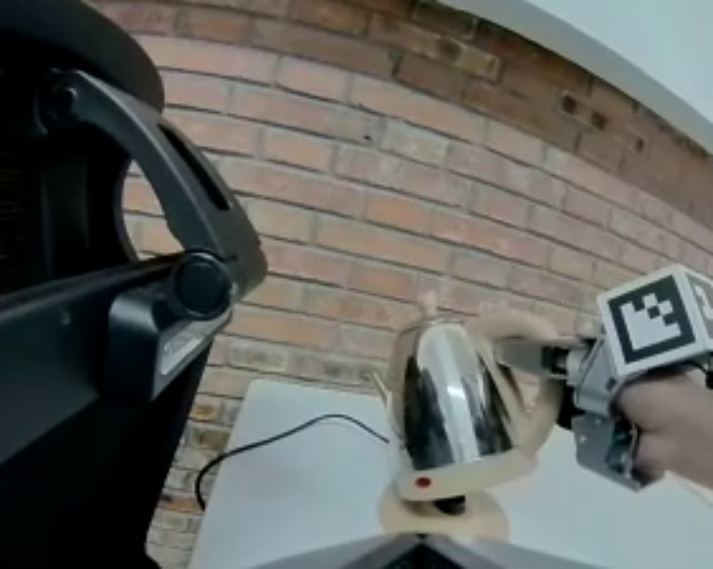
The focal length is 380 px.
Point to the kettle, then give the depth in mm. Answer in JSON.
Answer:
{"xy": [448, 403], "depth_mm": 344}

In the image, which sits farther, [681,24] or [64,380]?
[681,24]

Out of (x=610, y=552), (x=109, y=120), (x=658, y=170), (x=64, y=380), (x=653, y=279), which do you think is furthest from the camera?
(x=658, y=170)

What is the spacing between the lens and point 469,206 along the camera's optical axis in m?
0.662

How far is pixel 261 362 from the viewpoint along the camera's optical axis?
0.672 m

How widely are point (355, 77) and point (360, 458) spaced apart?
23.41 inches

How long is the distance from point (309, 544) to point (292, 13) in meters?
0.750

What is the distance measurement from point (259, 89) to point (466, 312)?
1.726ft

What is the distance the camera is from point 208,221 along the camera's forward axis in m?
0.143

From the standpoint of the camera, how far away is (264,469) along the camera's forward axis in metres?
0.432

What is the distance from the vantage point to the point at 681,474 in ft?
0.635

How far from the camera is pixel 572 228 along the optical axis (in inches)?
27.04

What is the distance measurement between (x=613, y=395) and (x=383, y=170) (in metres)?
0.515

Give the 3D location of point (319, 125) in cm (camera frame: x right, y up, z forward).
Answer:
(-6.3, 26.1, 62.0)

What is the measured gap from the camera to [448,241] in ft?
2.196

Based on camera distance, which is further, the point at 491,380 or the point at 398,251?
the point at 398,251

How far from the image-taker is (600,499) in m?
0.452

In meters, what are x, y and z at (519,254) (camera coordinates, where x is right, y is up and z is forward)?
(0.306, 0.064, 0.685)
